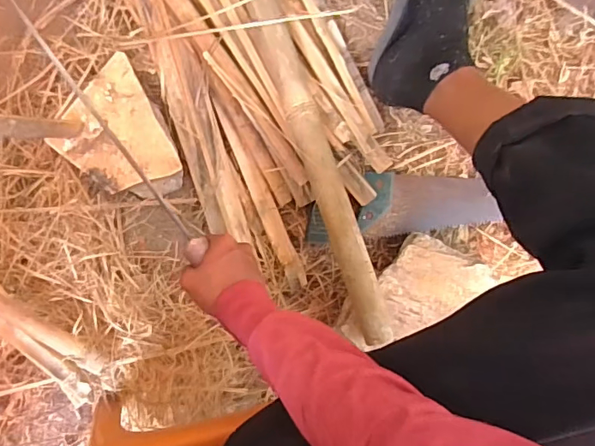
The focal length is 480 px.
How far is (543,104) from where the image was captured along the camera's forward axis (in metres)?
0.48

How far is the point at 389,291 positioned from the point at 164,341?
1.009 feet

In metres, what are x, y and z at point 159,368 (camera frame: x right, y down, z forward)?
(-0.179, 0.189, 0.601)

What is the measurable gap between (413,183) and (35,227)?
52.2cm

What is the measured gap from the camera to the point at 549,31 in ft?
2.45

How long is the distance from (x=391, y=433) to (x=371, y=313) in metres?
0.27

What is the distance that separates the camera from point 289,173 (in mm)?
656

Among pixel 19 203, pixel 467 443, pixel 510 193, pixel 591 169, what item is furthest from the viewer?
pixel 19 203

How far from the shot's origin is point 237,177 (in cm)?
67.7

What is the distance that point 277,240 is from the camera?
2.237ft

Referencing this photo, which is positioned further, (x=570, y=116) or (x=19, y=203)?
(x=19, y=203)

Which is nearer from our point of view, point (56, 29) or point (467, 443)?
point (467, 443)

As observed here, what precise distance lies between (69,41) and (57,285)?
0.32 meters

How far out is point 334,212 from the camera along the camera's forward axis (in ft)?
1.98

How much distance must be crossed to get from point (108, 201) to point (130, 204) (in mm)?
29

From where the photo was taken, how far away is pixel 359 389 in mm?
360

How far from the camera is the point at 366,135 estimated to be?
0.65m

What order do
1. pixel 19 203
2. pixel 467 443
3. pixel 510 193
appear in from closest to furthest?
pixel 467 443
pixel 510 193
pixel 19 203

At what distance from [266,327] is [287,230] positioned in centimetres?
28.7

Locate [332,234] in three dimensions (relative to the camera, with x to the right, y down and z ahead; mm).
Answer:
(42, 15, 610)

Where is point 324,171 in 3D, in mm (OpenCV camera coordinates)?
(31, -62, 604)

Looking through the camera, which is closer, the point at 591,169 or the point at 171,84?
the point at 591,169

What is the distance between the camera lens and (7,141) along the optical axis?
2.043ft
